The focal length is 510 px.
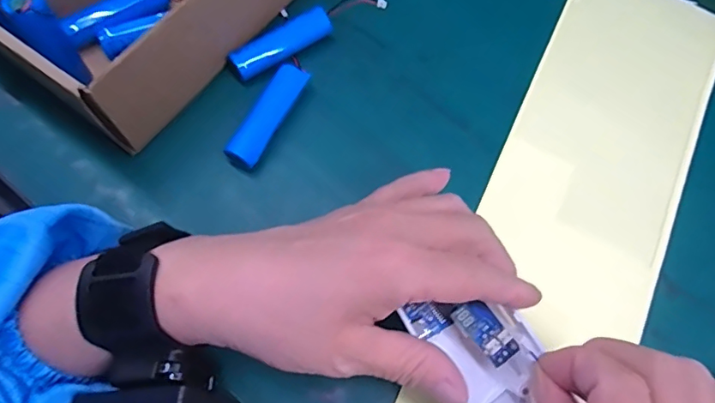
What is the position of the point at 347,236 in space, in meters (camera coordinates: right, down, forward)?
(-0.004, 0.014, 0.204)

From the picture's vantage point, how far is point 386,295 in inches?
7.65

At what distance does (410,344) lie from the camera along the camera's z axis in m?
0.21

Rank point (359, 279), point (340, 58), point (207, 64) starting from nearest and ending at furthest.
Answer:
point (359, 279)
point (207, 64)
point (340, 58)

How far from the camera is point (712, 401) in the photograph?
187mm

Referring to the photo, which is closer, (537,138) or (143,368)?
(143,368)

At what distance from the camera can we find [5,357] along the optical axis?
0.717ft

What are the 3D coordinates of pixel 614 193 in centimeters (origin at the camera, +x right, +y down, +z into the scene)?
(15.5, -0.5, 31.0)

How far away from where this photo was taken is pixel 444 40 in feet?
1.16

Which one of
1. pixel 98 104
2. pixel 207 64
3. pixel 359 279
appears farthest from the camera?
pixel 207 64

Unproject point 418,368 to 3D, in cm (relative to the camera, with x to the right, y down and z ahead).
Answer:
(2.5, 6.8, 21.0)

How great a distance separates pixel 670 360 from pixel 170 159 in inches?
10.50

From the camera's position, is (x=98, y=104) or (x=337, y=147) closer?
(x=98, y=104)

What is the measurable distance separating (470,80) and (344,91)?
0.08 metres

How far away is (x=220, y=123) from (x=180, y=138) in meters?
0.03

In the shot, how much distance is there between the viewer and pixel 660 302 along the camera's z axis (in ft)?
0.96

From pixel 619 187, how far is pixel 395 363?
0.628 feet

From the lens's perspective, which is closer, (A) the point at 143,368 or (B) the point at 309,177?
(A) the point at 143,368

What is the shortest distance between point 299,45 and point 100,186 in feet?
0.47

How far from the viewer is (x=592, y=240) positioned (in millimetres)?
298

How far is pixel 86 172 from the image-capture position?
0.970 ft

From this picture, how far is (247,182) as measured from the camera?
1.013ft

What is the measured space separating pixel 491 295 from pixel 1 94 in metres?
0.30
